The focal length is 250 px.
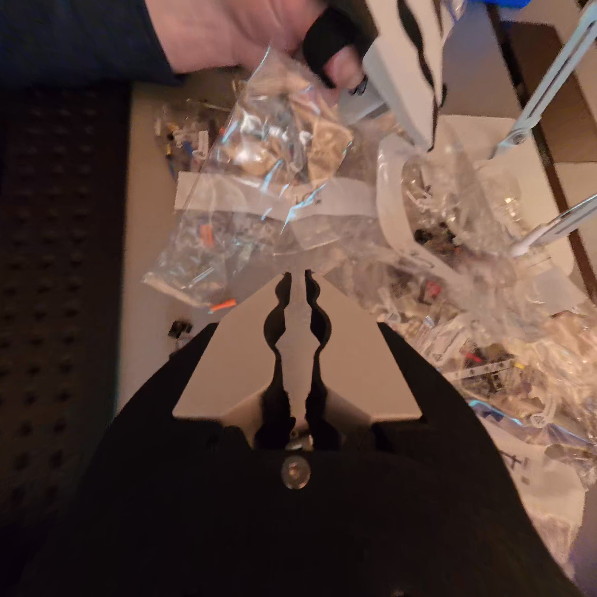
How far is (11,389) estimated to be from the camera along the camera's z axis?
0.19 m

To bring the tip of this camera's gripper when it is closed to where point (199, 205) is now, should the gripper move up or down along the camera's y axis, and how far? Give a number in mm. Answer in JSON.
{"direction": "up", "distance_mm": 69}

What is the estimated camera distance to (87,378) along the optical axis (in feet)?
0.65

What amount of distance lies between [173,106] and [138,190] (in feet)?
0.35

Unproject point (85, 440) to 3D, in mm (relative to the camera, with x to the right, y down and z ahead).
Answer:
(-160, 107, 188)

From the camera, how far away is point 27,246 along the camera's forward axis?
21.2 cm

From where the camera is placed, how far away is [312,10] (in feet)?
0.49

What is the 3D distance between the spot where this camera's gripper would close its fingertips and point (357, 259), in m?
0.13

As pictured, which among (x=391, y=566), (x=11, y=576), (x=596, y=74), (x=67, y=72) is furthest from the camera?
(x=596, y=74)

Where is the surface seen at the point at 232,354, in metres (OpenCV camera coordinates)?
(-0.021, 0.018, 0.081)

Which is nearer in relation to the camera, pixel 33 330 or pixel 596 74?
pixel 33 330

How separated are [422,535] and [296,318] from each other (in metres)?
0.21

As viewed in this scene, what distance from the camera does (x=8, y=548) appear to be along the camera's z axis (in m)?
0.17

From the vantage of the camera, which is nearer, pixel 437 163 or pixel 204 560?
pixel 204 560

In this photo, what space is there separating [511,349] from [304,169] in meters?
0.26

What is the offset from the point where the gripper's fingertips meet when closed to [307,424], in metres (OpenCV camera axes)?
(0.007, 0.128, 0.073)

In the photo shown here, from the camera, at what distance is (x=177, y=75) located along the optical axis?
238mm

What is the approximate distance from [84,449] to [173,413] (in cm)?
19.6

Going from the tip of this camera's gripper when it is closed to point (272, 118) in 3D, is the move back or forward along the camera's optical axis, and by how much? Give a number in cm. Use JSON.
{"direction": "forward", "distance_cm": 2.2}

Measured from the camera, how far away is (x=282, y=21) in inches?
6.42

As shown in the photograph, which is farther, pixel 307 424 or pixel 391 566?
pixel 307 424

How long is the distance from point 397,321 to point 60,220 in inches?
12.68

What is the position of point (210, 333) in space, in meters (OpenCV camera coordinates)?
(-0.031, 0.012, 0.089)

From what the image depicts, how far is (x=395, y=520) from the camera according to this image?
4.3 cm

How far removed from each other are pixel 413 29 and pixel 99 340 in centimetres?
30.8

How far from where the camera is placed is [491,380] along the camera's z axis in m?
0.24

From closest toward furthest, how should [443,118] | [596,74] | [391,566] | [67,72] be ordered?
[391,566] < [67,72] < [443,118] < [596,74]
